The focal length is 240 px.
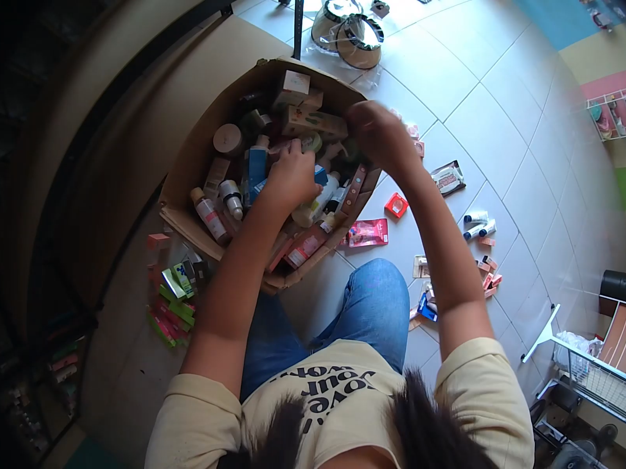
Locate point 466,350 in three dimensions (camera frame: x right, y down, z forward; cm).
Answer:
(18.1, 13.9, 21.9)

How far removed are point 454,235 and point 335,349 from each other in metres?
0.296

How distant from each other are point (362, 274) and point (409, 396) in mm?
454

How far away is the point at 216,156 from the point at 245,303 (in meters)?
0.333

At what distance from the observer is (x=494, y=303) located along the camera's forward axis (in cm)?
75.8

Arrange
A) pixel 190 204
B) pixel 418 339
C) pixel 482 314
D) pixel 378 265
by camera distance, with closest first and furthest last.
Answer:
pixel 482 314 → pixel 190 204 → pixel 378 265 → pixel 418 339

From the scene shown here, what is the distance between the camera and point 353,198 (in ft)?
1.400

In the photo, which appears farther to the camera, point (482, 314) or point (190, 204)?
point (190, 204)

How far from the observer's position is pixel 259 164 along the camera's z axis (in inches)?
16.18

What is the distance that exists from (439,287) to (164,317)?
79.3 cm

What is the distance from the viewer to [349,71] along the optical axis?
2.263 feet

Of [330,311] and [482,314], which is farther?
[330,311]

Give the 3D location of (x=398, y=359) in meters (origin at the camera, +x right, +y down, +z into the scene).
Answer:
(0.187, 0.279, 0.461)

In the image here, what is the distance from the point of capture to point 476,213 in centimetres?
72.9

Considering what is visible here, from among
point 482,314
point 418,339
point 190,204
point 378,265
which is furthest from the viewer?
point 418,339

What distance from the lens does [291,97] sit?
39.8cm

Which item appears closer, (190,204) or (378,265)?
(190,204)

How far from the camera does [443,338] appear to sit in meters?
0.285

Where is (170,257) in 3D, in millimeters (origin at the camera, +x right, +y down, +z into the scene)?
(-448, 67, 657)

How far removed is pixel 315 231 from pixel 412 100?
63.6 centimetres

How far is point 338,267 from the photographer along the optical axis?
2.336 feet

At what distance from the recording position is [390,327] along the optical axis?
0.485 m

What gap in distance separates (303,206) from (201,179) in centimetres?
23.5
